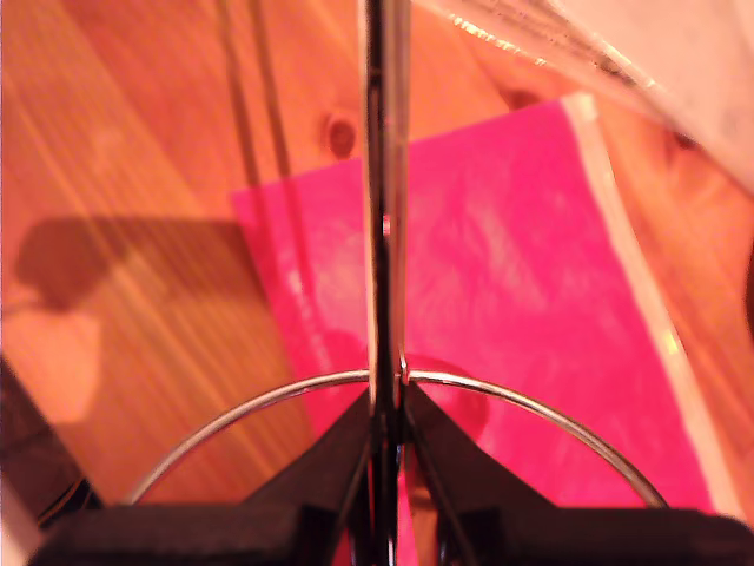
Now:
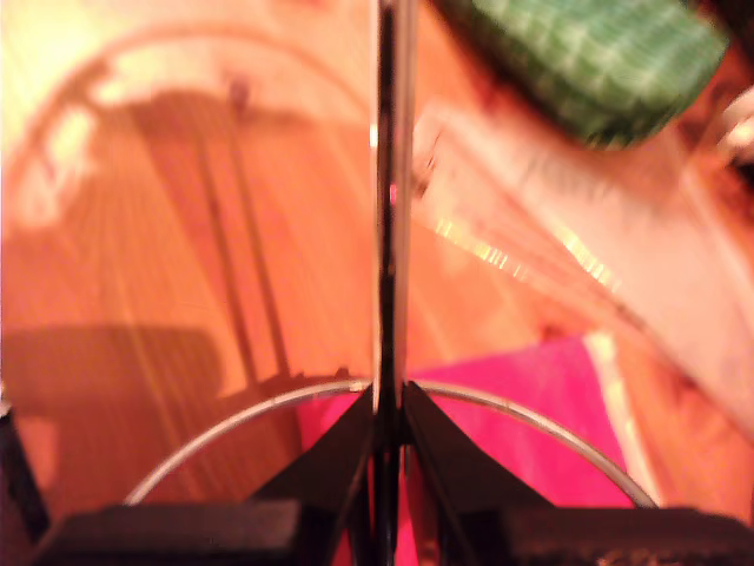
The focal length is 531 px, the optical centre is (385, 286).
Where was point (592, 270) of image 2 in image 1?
[571, 21]
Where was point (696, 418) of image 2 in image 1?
[691, 178]
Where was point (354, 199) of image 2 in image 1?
out of view
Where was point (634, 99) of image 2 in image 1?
out of view
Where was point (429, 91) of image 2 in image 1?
out of view
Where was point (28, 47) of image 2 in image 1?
out of view
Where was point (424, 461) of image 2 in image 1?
on the gripper
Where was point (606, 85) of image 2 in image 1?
out of view
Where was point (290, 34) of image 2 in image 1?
out of view
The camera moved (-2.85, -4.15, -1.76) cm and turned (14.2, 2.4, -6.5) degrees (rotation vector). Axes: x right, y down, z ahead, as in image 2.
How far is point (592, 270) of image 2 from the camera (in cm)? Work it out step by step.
Match in image 1: (571, 21)
Lens distortion: small
Without the rotation = (571, 21) rotated by (-14.2, -2.4, 6.5) degrees = (552, 191)
Parallax in y = 191 − 270 = -79 px
Pixels from centre = 191 − 286 = -95 px
Depth = (focal length × move down − pixels from centre × move ahead) / parallax = (531 × (-4.15) − (-95) × (-1.76)) / (-79) = (-2203.65 − 167.2) / (-79) = -2370.85 / (-79) = 30.0 cm
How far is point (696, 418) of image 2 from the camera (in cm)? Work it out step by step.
Match in image 1: (691, 178)
Lens distortion: small
Without the rotation = (691, 178) rotated by (-14.2, -2.4, 6.5) degrees = (661, 345)
Parallax in y = 345 − 418 = -73 px
Pixels from centre = 345 − 286 = 59 px
Depth = (focal length × move down − pixels from centre × move ahead) / parallax = (531 × (-4.15) − 59 × (-1.76)) / (-73) = (-2203.65 − (-103.84)) / (-73) = -2099.81 / (-73) = 28.8 cm
